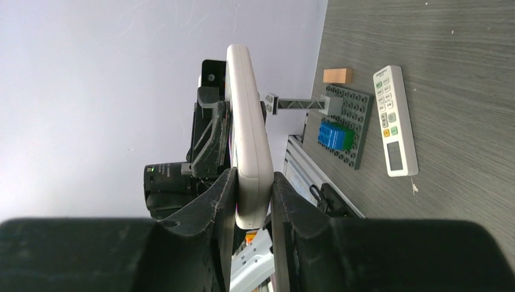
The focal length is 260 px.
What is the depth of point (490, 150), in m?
0.255
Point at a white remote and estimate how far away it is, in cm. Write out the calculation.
Position in the image: (388, 82)
Opposite edges: (386, 66), (403, 175)
Apparent span = √((403 − 386)² + (175 − 66)²) = 110 px
Actual span ≈ 14.7 cm
Depth = focal length × actual span ÷ apparent span = 260 × 14.7 ÷ 110 = 34.7 cm
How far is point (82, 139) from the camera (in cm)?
58.5
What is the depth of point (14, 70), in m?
0.494
